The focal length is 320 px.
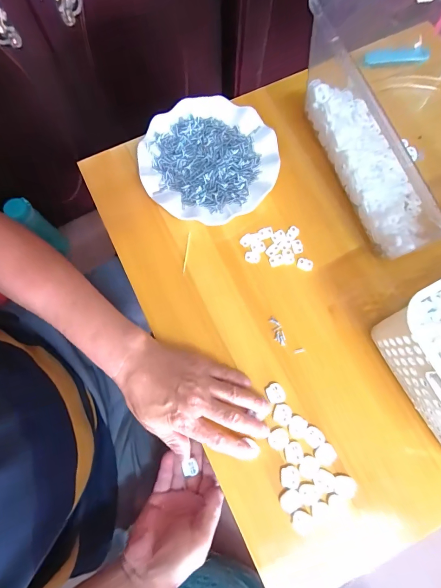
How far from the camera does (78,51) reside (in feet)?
1.916

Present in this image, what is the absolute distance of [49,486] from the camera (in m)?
0.284

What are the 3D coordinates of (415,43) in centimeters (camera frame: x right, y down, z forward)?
(29.4, -37.7, 49.7)

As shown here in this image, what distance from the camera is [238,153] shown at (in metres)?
0.433

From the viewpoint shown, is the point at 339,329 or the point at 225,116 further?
the point at 225,116

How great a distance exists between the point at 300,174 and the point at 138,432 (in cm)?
46.3

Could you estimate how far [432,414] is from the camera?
32.5cm

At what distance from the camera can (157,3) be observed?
57.2 centimetres

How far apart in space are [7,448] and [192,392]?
0.542 ft

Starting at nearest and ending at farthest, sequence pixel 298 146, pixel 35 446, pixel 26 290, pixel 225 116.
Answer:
pixel 35 446 → pixel 26 290 → pixel 225 116 → pixel 298 146

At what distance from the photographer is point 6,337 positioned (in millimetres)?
367

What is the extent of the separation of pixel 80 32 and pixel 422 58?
54.9 centimetres

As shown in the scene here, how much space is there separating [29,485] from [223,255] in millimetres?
318

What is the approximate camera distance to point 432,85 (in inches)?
19.34

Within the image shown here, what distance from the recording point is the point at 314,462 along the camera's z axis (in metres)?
0.347

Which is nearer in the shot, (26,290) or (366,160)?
(26,290)

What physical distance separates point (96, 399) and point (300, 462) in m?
0.279

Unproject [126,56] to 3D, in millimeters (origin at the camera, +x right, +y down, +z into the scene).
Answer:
(-185, -467, 636)

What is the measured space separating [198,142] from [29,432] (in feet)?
1.303

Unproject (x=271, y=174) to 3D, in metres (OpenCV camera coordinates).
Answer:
(0.068, -0.158, 0.426)

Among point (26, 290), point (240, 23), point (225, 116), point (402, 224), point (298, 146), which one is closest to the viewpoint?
point (26, 290)

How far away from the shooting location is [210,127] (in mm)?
446

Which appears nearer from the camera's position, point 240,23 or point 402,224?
point 402,224
